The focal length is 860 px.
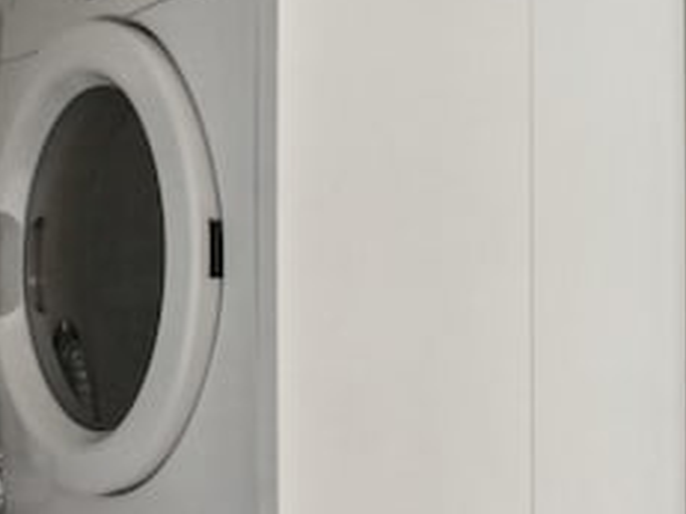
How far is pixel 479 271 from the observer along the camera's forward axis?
1.02 meters

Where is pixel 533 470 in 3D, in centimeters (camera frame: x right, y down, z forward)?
(24, 27, 107)

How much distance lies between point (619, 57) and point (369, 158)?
0.51 metres

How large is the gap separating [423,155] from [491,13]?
8.6 inches

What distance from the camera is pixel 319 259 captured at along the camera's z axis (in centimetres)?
88

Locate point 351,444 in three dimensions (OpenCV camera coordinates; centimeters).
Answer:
(1, 19, 90)

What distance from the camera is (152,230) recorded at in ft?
4.06

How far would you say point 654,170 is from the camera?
1261mm

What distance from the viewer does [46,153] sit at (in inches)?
55.8

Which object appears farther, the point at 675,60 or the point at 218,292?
the point at 675,60

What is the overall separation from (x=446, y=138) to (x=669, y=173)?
1.60 ft

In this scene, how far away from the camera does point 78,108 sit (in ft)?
4.50

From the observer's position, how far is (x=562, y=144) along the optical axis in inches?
44.4

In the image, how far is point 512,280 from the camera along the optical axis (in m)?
1.06

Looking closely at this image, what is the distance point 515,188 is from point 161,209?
44 centimetres

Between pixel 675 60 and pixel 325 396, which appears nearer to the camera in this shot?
pixel 325 396

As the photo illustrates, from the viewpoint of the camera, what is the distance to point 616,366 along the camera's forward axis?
119cm

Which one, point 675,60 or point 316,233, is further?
point 675,60

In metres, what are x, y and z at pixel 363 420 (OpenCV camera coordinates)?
(0.03, 0.17, 0.91)

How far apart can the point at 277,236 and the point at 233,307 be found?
16 centimetres

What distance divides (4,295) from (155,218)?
0.32 m
